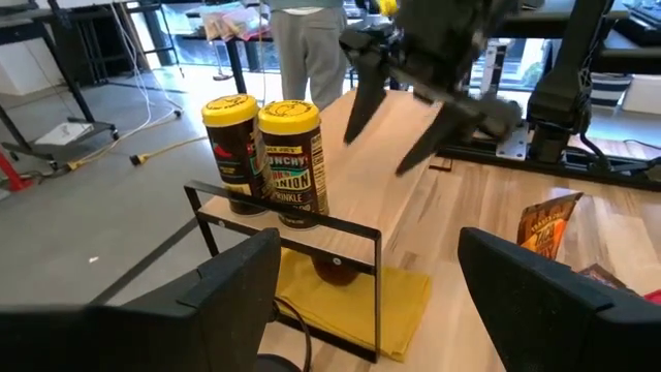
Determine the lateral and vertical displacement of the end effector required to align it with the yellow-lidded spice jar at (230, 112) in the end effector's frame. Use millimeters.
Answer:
Left 95 millimeters, up 22 millimeters
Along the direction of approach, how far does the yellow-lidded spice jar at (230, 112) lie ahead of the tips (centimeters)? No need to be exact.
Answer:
About 18 centimeters
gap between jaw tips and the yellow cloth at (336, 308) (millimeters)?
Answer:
About 318 millimeters
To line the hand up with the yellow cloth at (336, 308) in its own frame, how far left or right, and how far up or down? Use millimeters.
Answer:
Left 8 millimeters, down 216 millimeters
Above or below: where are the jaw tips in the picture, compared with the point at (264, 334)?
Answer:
Above
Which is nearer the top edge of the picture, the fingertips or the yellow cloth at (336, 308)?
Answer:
The fingertips
